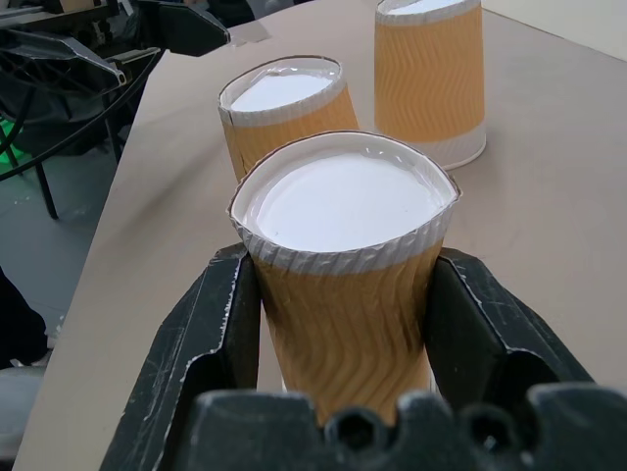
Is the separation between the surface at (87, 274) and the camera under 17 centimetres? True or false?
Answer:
false
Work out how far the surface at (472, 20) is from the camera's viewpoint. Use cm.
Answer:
19.4 centimetres
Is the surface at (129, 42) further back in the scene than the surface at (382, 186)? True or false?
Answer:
true
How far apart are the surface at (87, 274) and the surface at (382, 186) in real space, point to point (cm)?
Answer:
20.4 centimetres
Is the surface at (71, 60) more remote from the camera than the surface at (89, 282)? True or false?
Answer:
false
